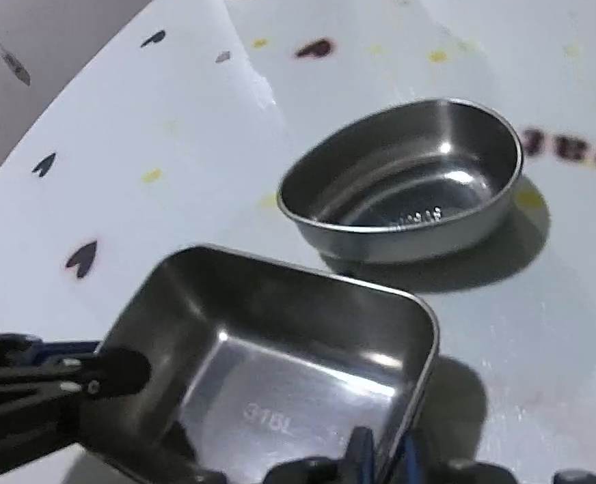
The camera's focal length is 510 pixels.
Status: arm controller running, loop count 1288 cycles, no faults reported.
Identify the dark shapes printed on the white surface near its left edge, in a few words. Dark hearts
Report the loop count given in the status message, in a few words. 1288 cycles
Identify whichever of the spot at pixel 583,50 and the tray @ 283,353 lies farther from the camera. the spot at pixel 583,50
Depth to the spot at pixel 137,83, please. Round it. 48 cm
which of the spot at pixel 341,76 and the spot at pixel 491,449 does the camera see from farther away the spot at pixel 341,76
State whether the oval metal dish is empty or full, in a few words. It is empty
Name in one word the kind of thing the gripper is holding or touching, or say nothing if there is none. container
Estimate the distance between the camera and the spot at pixel 211,448. Round it. 20 cm
